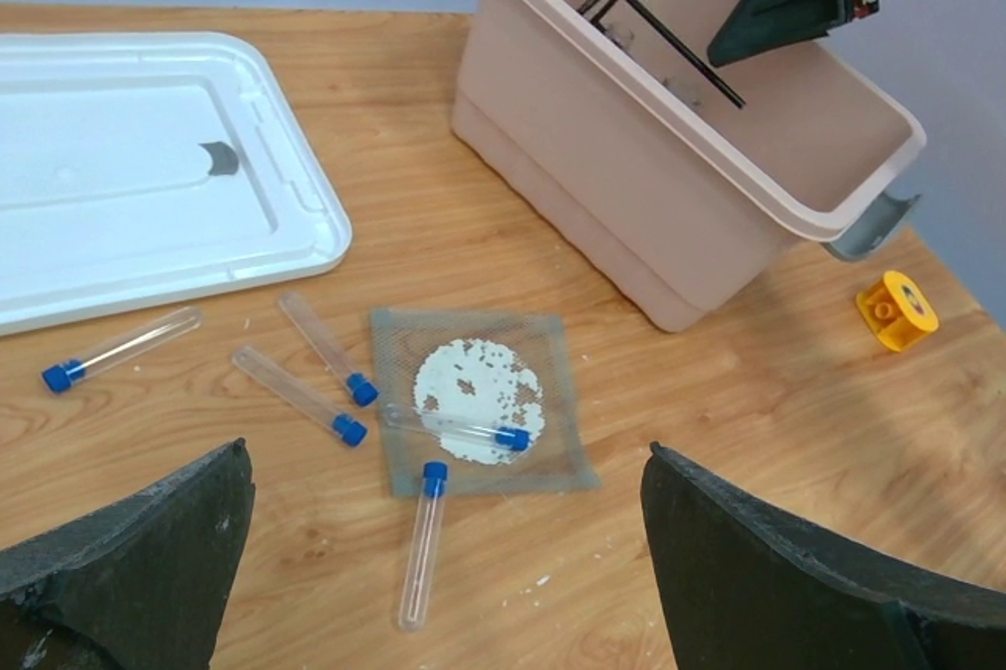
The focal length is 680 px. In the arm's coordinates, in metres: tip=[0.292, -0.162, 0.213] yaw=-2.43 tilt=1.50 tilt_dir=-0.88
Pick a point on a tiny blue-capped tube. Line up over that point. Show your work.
Tiny blue-capped tube: at (114, 351)
Where the gripper would land: (321, 658)
Error right in the picture ≈ -0.125 m
Error up in the picture ≈ 0.142 m
Picture right, in the arm's axes = (cos(yaw), sin(yaw)) = (cos(-2.43), sin(-2.43)) = (-0.757, -0.653)
Picture up, in the arm's axes = (-sin(yaw), cos(yaw)) = (0.653, -0.757)
Move = error right · picture right + error up · picture up = -0.125 · (-0.757, -0.653) + 0.142 · (0.653, -0.757) = (0.187, -0.026) m
New position = tip + move = (0.292, -0.162) + (0.187, -0.026) = (0.479, -0.188) m
Length of the move = √(0.187² + (-0.026)²) = 0.189 m
Already lined up (within 0.02 m)? 0.189 ≥ 0.02, so no
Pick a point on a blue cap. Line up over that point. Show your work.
Blue cap: at (362, 388)
Where the gripper would land: (321, 658)
Error right in the picture ≈ 0.005 m
Error up in the picture ≈ 0.141 m
Picture right, in the arm's axes = (cos(yaw), sin(yaw)) = (cos(-2.43), sin(-2.43)) = (-0.757, -0.653)
Picture up, in the arm's axes = (-sin(yaw), cos(yaw)) = (0.653, -0.757)
Move = error right · picture right + error up · picture up = 0.005 · (-0.757, -0.653) + 0.141 · (0.653, -0.757) = (0.088, -0.110) m
New position = tip + move = (0.292, -0.162) + (0.088, -0.110) = (0.380, -0.272) m
Length of the move = √(0.088² + (-0.110)²) = 0.141 m
Already lined up (within 0.02 m)? 0.141 ≥ 0.02, so no
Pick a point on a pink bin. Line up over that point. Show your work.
Pink bin: at (682, 190)
Where the gripper would land: (321, 658)
Error right in the picture ≈ 0.170 m
Error up in the picture ≈ 0.249 m
Picture right, in the arm's axes = (cos(yaw), sin(yaw)) = (cos(-2.43), sin(-2.43)) = (-0.757, -0.653)
Picture up, in the arm's axes = (-sin(yaw), cos(yaw)) = (0.653, -0.757)
Move = error right · picture right + error up · picture up = 0.170 · (-0.757, -0.653) + 0.249 · (0.653, -0.757) = (0.034, -0.300) m
New position = tip + move = (0.292, -0.162) + (0.034, -0.300) = (0.326, -0.462) m
Length of the move = √(0.034² + (-0.300)²) = 0.302 m
Already lined up (within 0.02 m)? 0.302 ≥ 0.02, so no
